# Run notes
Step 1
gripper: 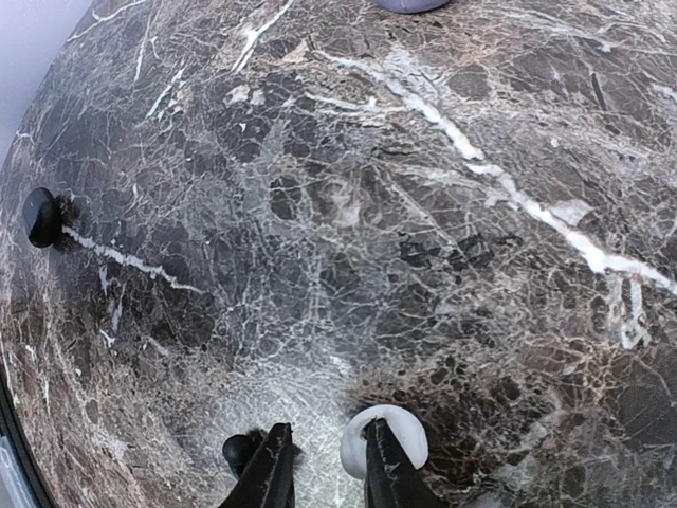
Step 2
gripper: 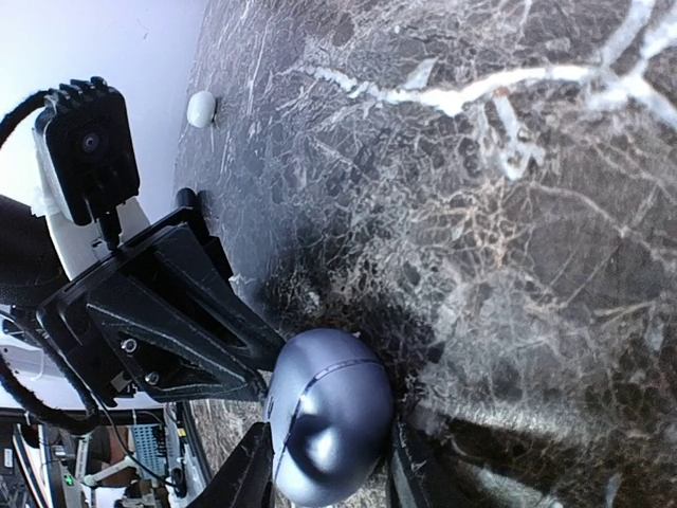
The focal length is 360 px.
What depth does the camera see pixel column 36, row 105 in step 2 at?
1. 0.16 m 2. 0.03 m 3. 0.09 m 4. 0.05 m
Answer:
3
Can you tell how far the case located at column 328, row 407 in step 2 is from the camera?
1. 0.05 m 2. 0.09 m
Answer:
2
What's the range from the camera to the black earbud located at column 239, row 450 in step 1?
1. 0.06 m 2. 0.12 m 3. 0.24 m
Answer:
2
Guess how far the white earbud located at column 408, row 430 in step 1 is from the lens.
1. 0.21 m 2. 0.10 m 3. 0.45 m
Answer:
2
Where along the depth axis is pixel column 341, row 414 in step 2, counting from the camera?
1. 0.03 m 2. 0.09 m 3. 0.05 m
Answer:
2
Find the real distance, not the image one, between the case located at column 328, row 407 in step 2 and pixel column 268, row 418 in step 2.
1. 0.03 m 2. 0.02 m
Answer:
1
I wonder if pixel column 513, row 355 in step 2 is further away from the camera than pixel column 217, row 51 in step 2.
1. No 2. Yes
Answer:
1
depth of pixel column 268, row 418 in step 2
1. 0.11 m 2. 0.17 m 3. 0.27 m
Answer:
1
